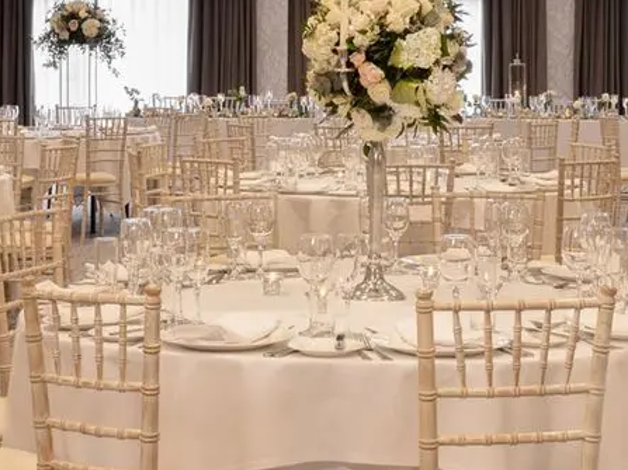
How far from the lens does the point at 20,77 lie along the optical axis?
19029 mm

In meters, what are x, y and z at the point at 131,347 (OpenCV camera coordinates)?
(-0.45, 0.28, 3.90)

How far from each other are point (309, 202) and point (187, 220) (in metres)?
2.00

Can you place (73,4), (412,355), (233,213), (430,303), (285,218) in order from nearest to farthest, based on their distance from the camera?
(430,303)
(412,355)
(233,213)
(285,218)
(73,4)

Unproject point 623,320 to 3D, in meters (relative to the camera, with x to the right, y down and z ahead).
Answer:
(0.81, 0.22, 4.06)

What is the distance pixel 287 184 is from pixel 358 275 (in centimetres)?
426

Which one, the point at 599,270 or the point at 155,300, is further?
the point at 599,270

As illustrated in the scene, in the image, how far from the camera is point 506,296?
4631mm

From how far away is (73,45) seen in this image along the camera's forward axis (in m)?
17.1

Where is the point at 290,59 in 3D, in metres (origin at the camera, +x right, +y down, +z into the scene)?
(-0.29, -2.12, 18.94)

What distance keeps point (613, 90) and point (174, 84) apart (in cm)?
529

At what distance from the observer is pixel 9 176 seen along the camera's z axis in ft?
33.2

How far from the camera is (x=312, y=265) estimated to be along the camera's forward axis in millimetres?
4006

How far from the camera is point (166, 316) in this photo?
4215 millimetres

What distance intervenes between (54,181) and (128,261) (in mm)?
5547

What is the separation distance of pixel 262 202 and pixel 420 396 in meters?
1.73

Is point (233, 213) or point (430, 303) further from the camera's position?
point (233, 213)

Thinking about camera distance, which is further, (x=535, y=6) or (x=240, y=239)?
(x=535, y=6)

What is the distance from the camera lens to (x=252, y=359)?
3.78 meters

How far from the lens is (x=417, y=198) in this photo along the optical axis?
24.2ft

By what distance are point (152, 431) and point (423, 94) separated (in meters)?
1.50

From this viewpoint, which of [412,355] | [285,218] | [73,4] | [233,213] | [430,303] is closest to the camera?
[430,303]

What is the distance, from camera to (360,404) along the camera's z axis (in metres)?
3.71
